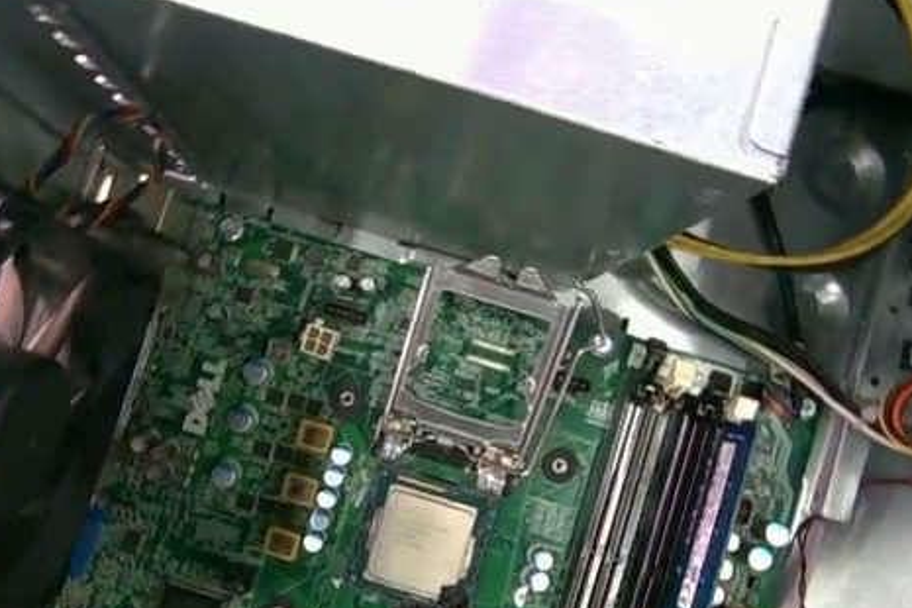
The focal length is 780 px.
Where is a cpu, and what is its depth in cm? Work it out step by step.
Location: (418, 542)
Edges: (371, 527), (470, 560)
Size in the image = sqrt((470 - 371)^2 + (560 - 527)^2) = 104 px
True size ≈ 3.4 cm
Distance from the camera = focal length * true size / size in the image = 780 * 3.4 / 104 = 25.5 cm
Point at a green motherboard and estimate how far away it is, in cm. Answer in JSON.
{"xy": [250, 442], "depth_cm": 26.3}
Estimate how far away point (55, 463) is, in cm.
20.6
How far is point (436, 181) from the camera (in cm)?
18.5
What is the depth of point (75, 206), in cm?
21.9
